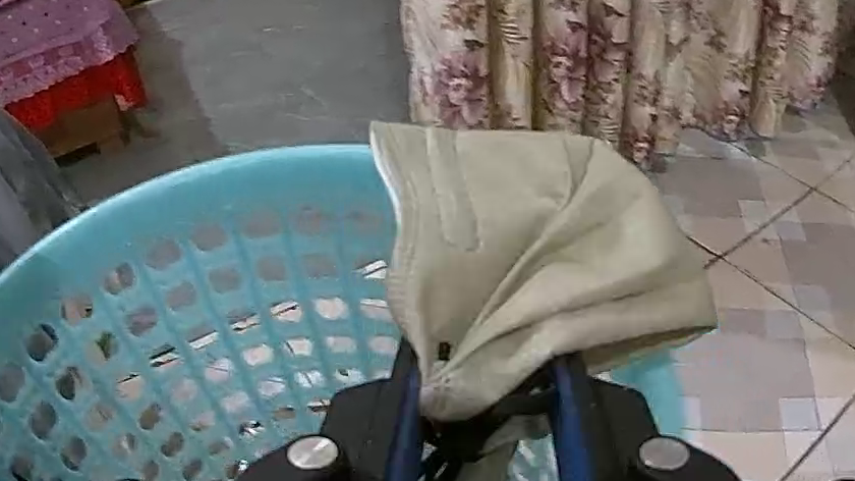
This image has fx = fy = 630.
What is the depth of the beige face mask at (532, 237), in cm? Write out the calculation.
Physical size ~ 6.3 cm
Opposite edges: (387, 282), (661, 199)
Apparent size = sqrt((661 - 387)**2 + (282 - 199)**2) = 286 px
Depth = focal length * physical size / apparent size = 630 * 6.3 / 286 = 13.9 cm
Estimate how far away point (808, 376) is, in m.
0.720
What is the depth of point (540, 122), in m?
0.901
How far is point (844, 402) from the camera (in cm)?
67.7
